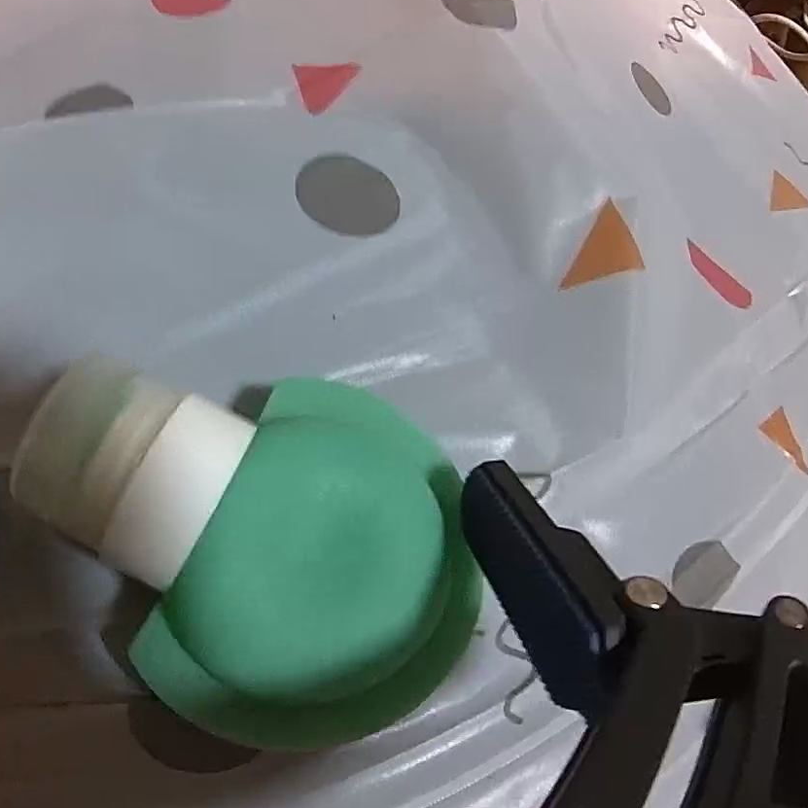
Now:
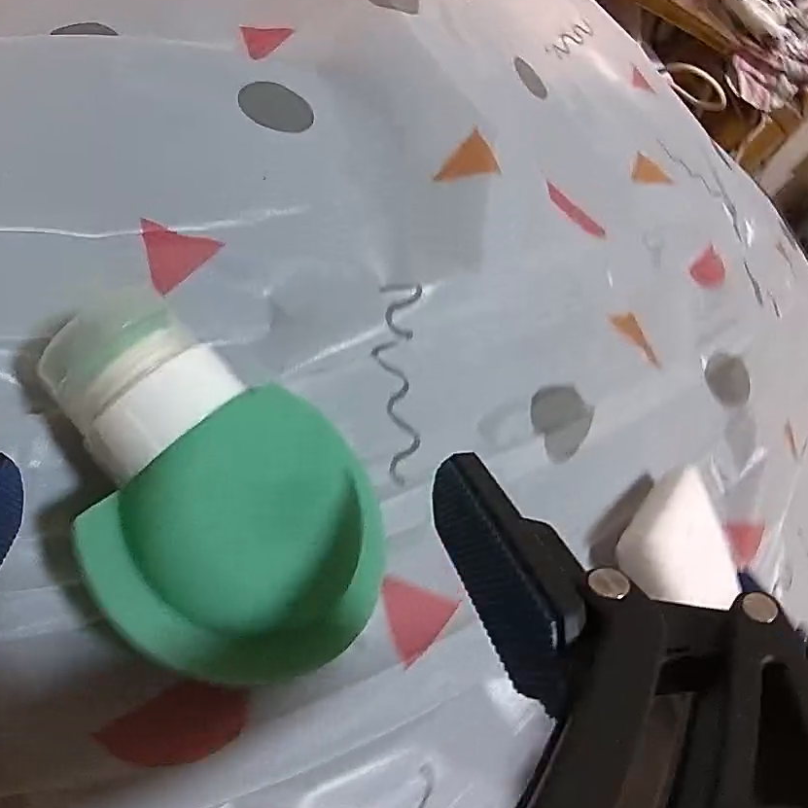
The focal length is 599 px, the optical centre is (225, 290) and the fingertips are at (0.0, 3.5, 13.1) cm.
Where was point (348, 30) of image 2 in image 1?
[431, 61]
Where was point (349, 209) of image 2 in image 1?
[461, 354]
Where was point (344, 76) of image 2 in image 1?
[434, 133]
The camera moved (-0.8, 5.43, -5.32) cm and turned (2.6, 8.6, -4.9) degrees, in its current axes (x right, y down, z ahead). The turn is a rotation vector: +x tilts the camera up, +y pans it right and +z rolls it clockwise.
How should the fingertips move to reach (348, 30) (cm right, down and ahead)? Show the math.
In image 1: (431, 61)
Lens distortion: too large to triangulate
Depth ≈ 24.9 cm
Right of the camera ≈ 5.6 cm
Down from the camera ≈ -11.8 cm
From the fingertips = (right, down, depth) - fingertips = (5.6, -11.8, 24.9) - (0.0, 3.5, 13.1) = (5.6, -15.3, 11.8) cm
If I closed now, would that point be between the fingertips? no
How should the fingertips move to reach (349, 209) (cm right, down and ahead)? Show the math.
In image 1: (461, 354)
Lens distortion: small
Without the rotation = (461, 354) rotated by (-2.6, -8.6, 4.9) degrees = (356, 394)
Disparity in y = 394 - 209 = 185 px
Pixels from centre = 394 - 290 = 104 px
Depth = (focal length * move down - pixels from centre * move ahead) / disparity = (599 * 5.43 - 104 * (-5.32)) / 185 = (3252.57 - (-553.28)) / 185 = 3805.85 / 185 = 20.6 cm
Right of the camera = (x - centre x) * depth / focal length = (349 - 225) * 20.6 / 599 = 4.3 cm
Down from the camera = (y - centre y) * depth / focal length = (209 - 290) * 20.6 / 599 = -2.8 cm
From the fingertips = (right, down, depth) - fingertips = (4.3, -2.8, 20.6) - (0.0, 3.5, 13.1) = (4.3, -6.3, 7.5) cm
If I closed now, would that point be between the fingertips? no
